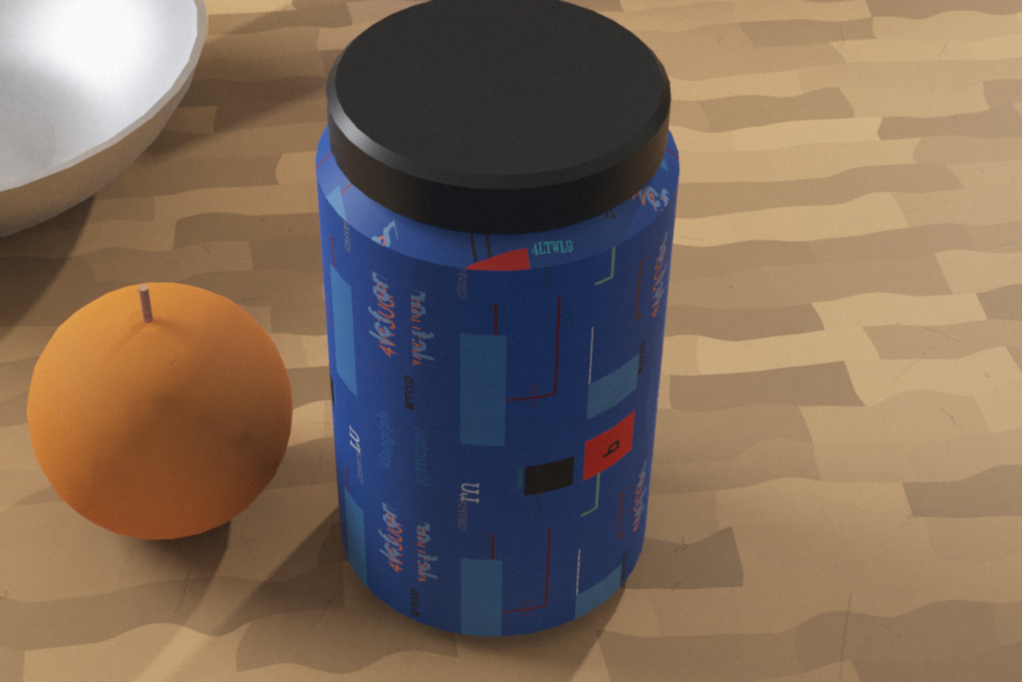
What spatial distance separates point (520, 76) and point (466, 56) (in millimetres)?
14

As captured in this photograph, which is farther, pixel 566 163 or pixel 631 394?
pixel 631 394

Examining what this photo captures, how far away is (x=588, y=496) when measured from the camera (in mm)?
422

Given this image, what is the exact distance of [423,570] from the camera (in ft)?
1.426

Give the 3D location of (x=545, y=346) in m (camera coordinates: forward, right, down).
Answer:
(0.385, 0.007, 0.001)

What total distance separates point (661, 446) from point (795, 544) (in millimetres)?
48

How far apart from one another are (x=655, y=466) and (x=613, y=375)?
0.101 m

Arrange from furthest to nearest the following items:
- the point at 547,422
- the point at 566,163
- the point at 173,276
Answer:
the point at 173,276 > the point at 547,422 > the point at 566,163

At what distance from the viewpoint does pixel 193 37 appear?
0.574 metres

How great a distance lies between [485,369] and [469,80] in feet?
0.199

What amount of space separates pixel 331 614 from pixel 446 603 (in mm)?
35

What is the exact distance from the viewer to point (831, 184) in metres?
0.595

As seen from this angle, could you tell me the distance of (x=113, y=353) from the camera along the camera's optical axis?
0.440 meters

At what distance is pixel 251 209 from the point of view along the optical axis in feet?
1.904

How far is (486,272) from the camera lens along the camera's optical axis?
14.56 inches

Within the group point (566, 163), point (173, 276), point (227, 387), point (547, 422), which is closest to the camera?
point (566, 163)

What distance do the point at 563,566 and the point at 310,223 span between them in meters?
0.184

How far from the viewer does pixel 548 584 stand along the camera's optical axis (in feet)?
1.430

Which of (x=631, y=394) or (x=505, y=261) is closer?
(x=505, y=261)

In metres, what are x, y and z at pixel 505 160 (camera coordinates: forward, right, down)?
(0.363, -0.001, -0.036)

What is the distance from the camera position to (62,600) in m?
0.459

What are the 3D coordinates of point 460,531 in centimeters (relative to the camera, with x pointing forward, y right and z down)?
(42.1, -1.2, 4.4)

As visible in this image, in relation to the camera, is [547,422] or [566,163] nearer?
[566,163]
